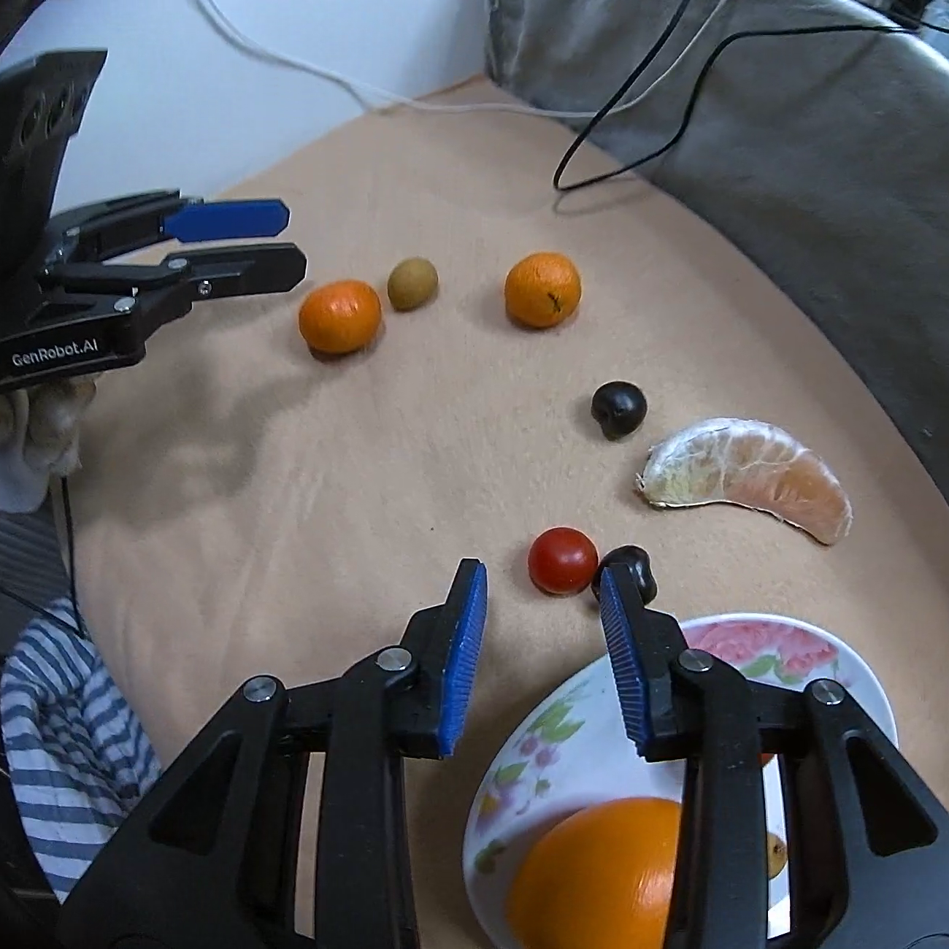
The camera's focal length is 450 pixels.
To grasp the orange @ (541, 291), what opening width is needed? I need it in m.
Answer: 0.035 meters, roughly.
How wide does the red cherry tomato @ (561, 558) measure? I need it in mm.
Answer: I'd estimate 26 millimeters.
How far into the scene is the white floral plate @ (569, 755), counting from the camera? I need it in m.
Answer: About 0.133 meters from the camera.
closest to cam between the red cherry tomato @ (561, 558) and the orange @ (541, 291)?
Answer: The red cherry tomato is closer.
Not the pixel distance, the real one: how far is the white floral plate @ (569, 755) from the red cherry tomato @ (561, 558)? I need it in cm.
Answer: roughly 7.3 centimeters
